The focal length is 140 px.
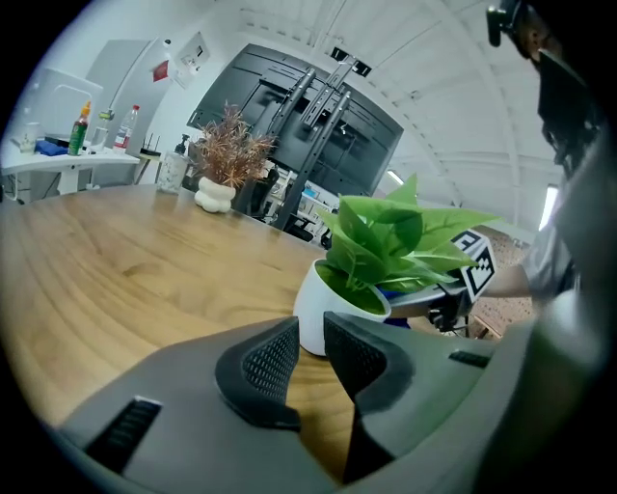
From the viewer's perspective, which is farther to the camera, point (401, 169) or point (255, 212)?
point (401, 169)

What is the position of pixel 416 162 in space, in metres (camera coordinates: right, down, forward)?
(2.531, -1.974, 2.708)

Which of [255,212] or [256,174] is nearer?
[256,174]

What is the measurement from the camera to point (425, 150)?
86.95 inches

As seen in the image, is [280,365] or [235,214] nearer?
[280,365]

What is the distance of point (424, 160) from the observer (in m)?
2.499

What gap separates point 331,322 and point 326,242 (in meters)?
2.664

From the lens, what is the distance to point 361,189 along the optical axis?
0.835 m

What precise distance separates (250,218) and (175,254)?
0.348 metres

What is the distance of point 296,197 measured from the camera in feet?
2.212

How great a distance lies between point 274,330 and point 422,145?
3725 mm

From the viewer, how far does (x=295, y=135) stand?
641 millimetres

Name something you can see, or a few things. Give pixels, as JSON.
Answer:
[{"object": "bench", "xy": [116, 260]}, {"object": "white flower pot", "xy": [327, 306]}]

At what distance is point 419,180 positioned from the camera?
3264 millimetres

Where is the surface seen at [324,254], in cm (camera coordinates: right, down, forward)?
(5.4, 3.2, 54.2)

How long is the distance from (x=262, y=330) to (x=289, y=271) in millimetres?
213

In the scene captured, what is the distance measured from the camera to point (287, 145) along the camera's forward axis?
65.2 centimetres

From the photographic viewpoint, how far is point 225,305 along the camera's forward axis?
14.5 cm
